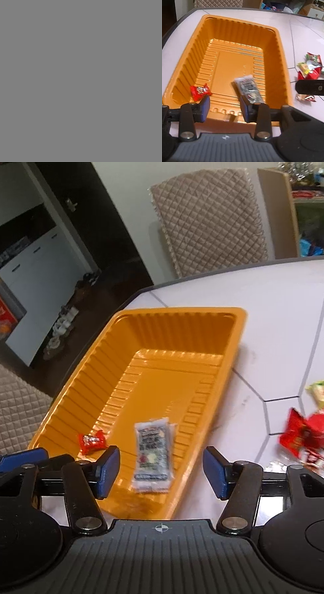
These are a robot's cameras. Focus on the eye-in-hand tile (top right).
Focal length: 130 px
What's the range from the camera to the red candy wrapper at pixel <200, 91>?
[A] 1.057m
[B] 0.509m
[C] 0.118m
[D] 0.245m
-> D
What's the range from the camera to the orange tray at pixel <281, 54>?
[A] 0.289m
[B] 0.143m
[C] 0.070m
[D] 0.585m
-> A
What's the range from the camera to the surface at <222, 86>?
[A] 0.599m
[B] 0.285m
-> B
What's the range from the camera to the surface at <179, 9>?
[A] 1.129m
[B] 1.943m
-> A
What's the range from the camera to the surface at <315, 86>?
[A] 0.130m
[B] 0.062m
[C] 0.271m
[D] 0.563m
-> A
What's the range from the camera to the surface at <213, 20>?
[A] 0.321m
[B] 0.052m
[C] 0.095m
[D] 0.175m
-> A
